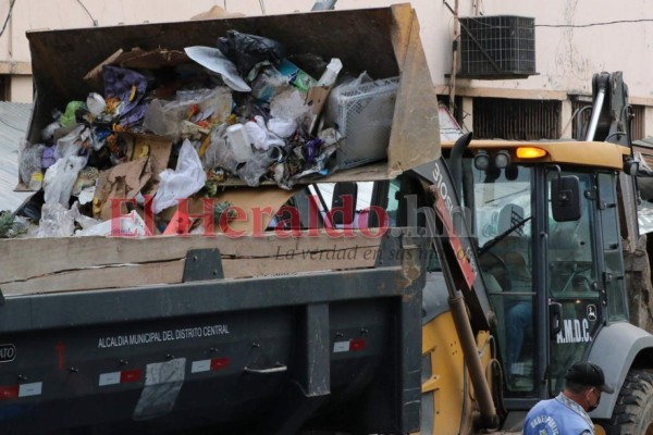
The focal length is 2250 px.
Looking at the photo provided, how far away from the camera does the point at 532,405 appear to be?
11633 millimetres

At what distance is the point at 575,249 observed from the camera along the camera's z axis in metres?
12.1

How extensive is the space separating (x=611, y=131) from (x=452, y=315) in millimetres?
4030

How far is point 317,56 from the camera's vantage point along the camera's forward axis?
1034cm

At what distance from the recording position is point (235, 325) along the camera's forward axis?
7480mm

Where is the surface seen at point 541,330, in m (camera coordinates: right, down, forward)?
(1.12, 0.59, 11.70)

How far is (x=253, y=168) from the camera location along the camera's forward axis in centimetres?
1010

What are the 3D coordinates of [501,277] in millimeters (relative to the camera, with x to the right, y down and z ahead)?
(912, 315, 11742)

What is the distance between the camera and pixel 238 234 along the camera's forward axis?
791 cm

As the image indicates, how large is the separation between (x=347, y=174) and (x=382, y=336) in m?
1.47

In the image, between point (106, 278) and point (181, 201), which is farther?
point (181, 201)

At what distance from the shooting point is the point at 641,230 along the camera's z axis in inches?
798

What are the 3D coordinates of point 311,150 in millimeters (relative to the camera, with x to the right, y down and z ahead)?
(-65, -298, 10023)

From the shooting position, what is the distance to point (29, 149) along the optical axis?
10.9m

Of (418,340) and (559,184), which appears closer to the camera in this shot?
(418,340)

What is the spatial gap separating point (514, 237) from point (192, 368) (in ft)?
15.4

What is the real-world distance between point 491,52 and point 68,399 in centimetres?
2269

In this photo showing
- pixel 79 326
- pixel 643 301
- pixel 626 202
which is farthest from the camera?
pixel 643 301

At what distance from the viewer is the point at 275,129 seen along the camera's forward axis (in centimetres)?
1025

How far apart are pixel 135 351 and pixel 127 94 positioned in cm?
398

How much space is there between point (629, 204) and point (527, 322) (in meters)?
2.30

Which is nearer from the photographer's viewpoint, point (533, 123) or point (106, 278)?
point (106, 278)

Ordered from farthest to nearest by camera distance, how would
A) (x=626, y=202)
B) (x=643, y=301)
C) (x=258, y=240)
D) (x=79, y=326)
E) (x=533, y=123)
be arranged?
(x=533, y=123) > (x=643, y=301) > (x=626, y=202) > (x=258, y=240) > (x=79, y=326)
